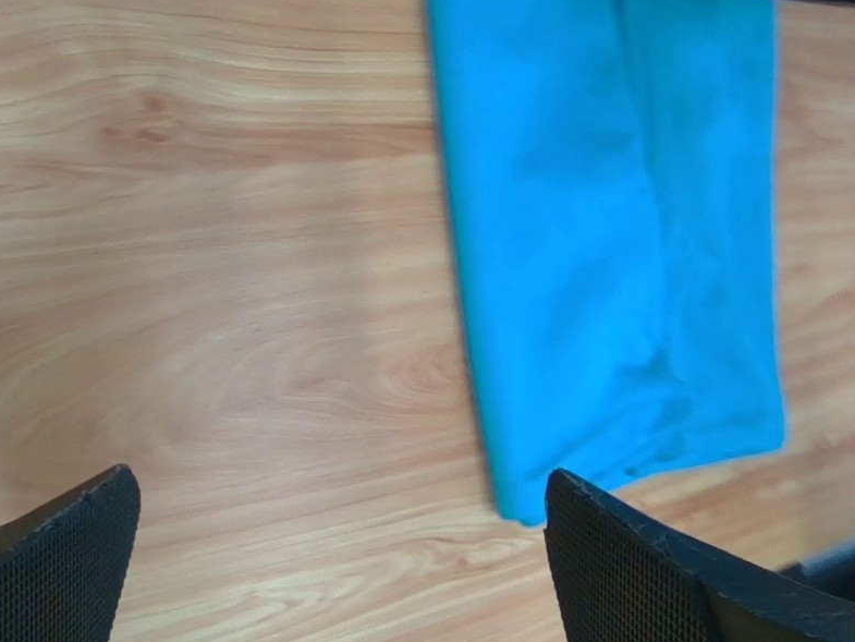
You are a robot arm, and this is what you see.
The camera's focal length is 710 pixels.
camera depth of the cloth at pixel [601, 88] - 33.0 centimetres.
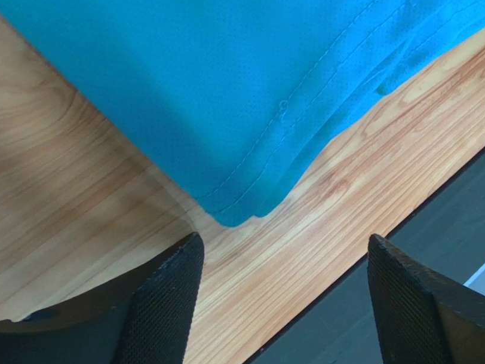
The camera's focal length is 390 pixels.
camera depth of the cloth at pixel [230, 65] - 12.0 centimetres.
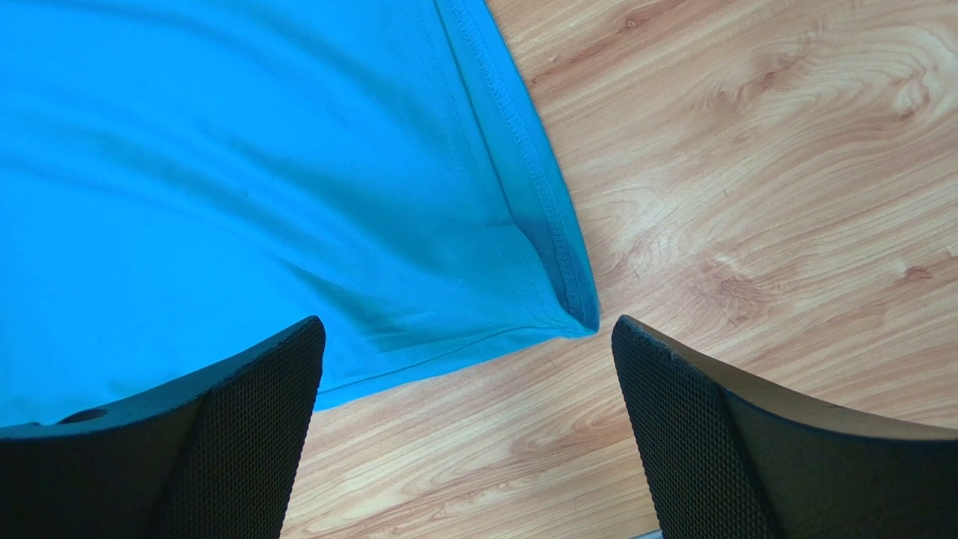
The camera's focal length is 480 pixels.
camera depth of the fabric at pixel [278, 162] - 27.7 centimetres.
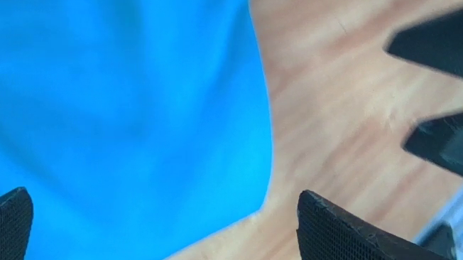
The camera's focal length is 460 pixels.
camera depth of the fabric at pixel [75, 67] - 25.6 centimetres.
